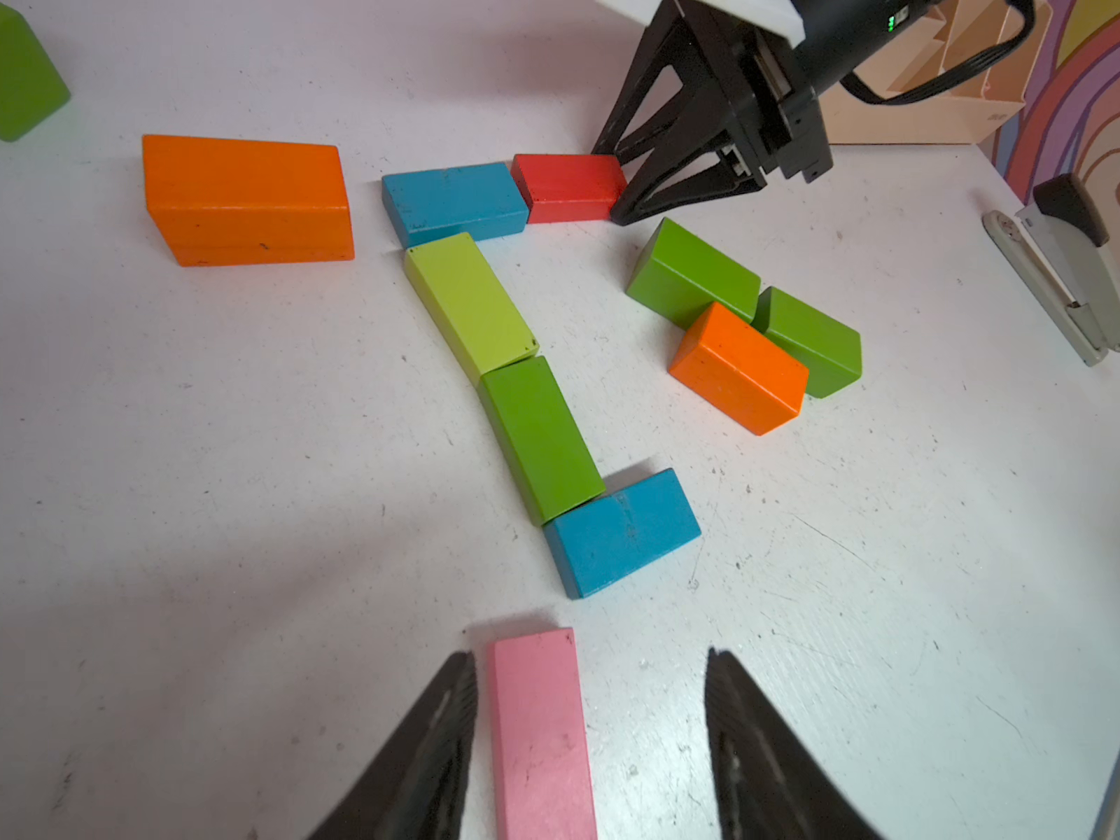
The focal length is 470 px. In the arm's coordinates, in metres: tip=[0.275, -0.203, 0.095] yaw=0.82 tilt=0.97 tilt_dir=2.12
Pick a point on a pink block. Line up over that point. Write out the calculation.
Pink block: at (538, 727)
Where the gripper would land: (510, 670)
Error right in the picture ≈ 0.010 m
Error up in the picture ≈ -0.015 m
Picture right, in the arm's axes = (cos(yaw), sin(yaw)) = (cos(0.82), sin(0.82)) = (0.682, 0.731)
Picture up, in the arm's axes = (-sin(yaw), cos(yaw)) = (-0.731, 0.682)
Move = error right · picture right + error up · picture up = 0.010 · (0.682, 0.731) + (-0.015) · (-0.731, 0.682) = (0.018, -0.003) m
Target = tip + move = (0.275, -0.203) + (0.018, -0.003) = (0.293, -0.206) m
Length of the move = √(0.018² + (-0.003)²) = 0.018 m
Already lined up (within 0.02 m)? 0.018 < 0.02, so yes
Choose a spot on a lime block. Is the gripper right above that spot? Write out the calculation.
Lime block: at (470, 306)
Where the gripper would land: (510, 670)
Error right in the picture ≈ -0.027 m
Error up in the picture ≈ 0.127 m
Picture right, in the arm's axes = (cos(yaw), sin(yaw)) = (cos(0.82), sin(0.82)) = (0.682, 0.731)
Picture up, in the arm's axes = (-sin(yaw), cos(yaw)) = (-0.731, 0.682)
Move = error right · picture right + error up · picture up = -0.027 · (0.682, 0.731) + 0.127 · (-0.731, 0.682) = (-0.111, 0.067) m
Target = tip + move = (0.275, -0.203) + (-0.111, 0.067) = (0.164, -0.136) m
Length of the move = √((-0.111)² + 0.067²) = 0.130 m
Lined up (within 0.02 m)? 0.130 ≥ 0.02, so no
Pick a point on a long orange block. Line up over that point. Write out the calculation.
Long orange block: at (243, 197)
Where the gripper would land: (510, 670)
Error right in the picture ≈ -0.107 m
Error up in the picture ≈ 0.138 m
Picture right, in the arm's axes = (cos(yaw), sin(yaw)) = (cos(0.82), sin(0.82)) = (0.682, 0.731)
Picture up, in the arm's axes = (-sin(yaw), cos(yaw)) = (-0.731, 0.682)
Move = error right · picture right + error up · picture up = -0.107 · (0.682, 0.731) + 0.138 · (-0.731, 0.682) = (-0.174, 0.016) m
Target = tip + move = (0.275, -0.203) + (-0.174, 0.016) = (0.101, -0.187) m
Length of the move = √((-0.174)² + 0.016²) = 0.175 m
Already lined up (within 0.02 m)? 0.175 ≥ 0.02, so no
